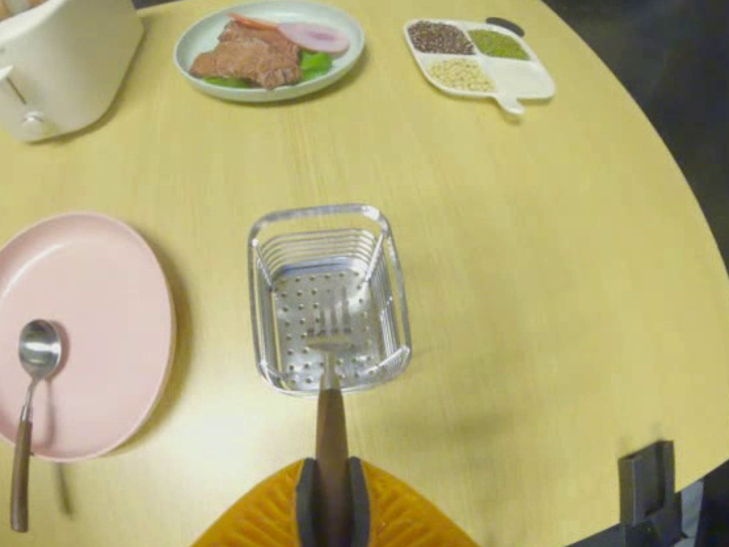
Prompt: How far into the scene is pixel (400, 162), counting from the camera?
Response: around 36.8 cm

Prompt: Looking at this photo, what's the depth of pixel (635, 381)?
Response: around 30.0 cm

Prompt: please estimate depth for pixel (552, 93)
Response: around 40.7 cm

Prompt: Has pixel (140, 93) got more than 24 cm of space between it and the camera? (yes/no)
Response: yes

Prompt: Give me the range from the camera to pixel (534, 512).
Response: around 25.2 cm

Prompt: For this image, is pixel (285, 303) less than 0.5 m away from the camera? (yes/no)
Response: yes

